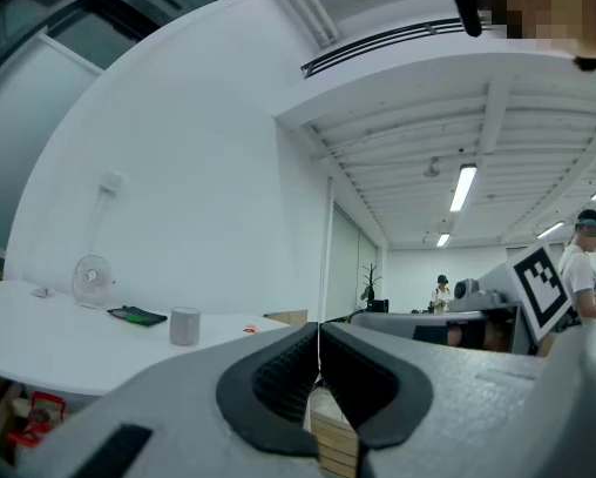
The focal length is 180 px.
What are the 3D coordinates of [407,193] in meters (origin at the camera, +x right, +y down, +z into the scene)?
(1.929, -0.822, 2.732)

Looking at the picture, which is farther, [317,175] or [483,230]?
[483,230]

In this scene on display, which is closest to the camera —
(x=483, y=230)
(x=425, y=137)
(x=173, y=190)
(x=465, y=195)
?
(x=173, y=190)

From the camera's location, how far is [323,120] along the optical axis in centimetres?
177.6

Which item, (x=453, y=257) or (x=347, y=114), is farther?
(x=453, y=257)

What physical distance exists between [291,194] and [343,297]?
216.8 centimetres

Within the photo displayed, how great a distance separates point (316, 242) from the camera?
6.684ft

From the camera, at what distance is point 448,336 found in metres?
0.092

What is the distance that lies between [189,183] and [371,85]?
147.4 centimetres

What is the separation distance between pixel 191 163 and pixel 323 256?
166.2 centimetres

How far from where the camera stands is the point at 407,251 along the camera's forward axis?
13.486ft

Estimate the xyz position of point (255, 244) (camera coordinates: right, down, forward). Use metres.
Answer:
(-0.313, 0.043, 1.290)

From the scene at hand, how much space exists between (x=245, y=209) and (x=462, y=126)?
94.82 inches

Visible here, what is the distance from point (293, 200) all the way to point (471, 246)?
15.263 ft

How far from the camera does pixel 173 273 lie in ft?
2.683

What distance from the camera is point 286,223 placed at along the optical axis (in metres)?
1.601

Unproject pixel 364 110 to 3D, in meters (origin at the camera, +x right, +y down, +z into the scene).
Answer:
(0.671, -1.364, 1.549)

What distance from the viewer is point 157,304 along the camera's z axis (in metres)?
0.734

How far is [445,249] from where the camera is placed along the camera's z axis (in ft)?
11.881

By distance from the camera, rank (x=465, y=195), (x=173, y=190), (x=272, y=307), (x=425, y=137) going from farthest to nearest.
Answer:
1. (x=465, y=195)
2. (x=425, y=137)
3. (x=272, y=307)
4. (x=173, y=190)

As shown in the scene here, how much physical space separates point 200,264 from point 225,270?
175 millimetres

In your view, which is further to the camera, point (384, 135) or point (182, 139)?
point (384, 135)

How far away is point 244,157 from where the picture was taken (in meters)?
1.226
